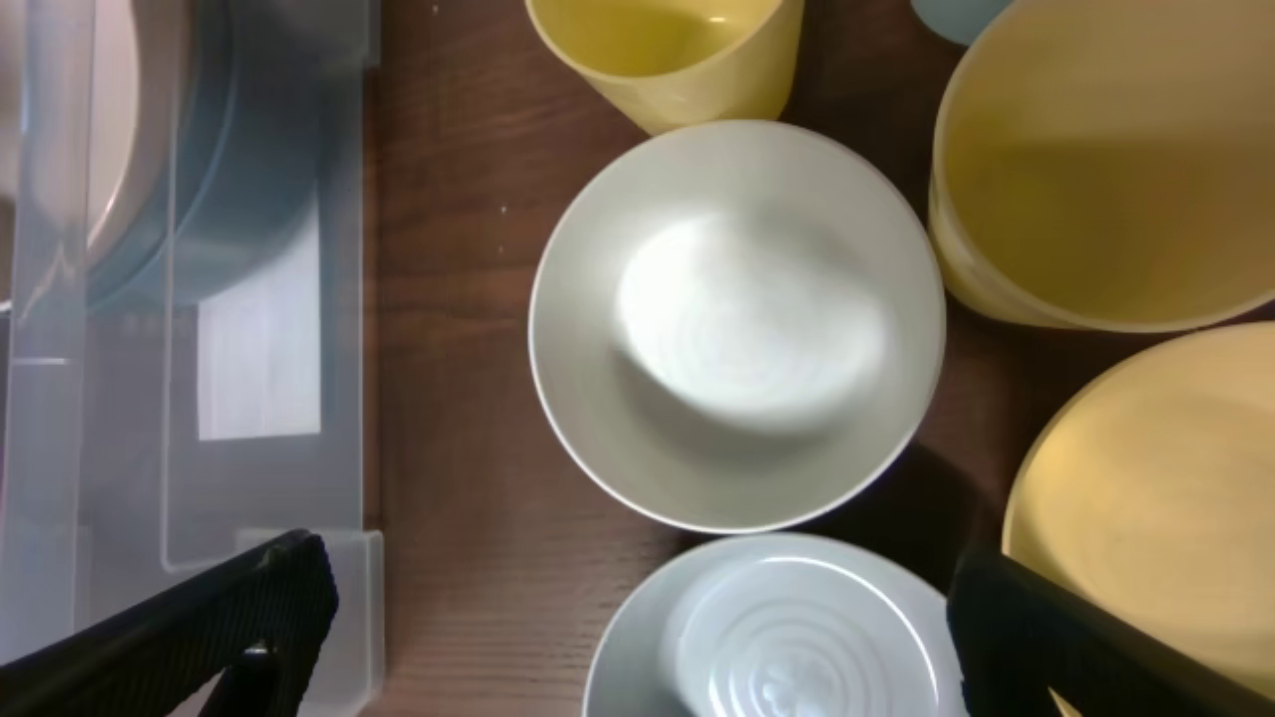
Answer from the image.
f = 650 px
<question>Would you mind estimating how wide the white bowl at <738, 331> is (cm)? Roughly is fine.</question>
<answer>12 cm</answer>
<question>The yellow bowl at <1140, 524> — depth (cm)? Roughly is fine.</question>
<answer>19 cm</answer>
<question>Find the distance between the yellow bowl at <1140, 524> and the yellow cup at <652, 52>. (in cm) Roughly is fine.</question>
<answer>22 cm</answer>
<question>Find the distance between the yellow cup at <652, 52> and the camera. (in cm) Roughly is fine.</question>
<answer>23 cm</answer>
